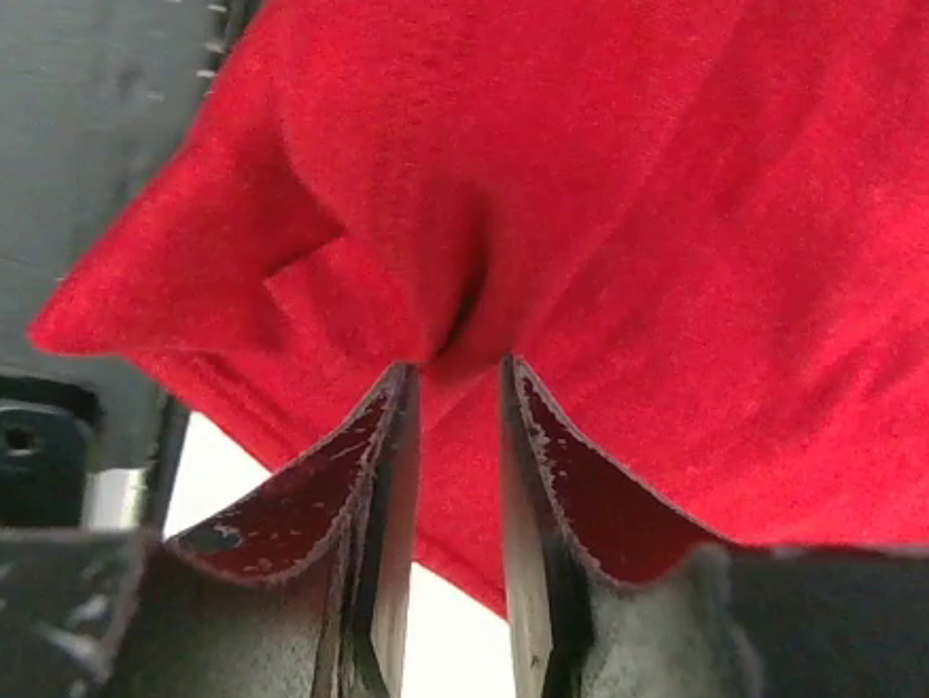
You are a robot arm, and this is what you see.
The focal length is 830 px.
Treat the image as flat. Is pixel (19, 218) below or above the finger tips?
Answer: above
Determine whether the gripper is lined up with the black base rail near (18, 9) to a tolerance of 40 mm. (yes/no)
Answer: no
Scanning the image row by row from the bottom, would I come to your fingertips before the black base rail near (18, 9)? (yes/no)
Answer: yes
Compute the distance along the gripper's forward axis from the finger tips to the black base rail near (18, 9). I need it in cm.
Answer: 4.2
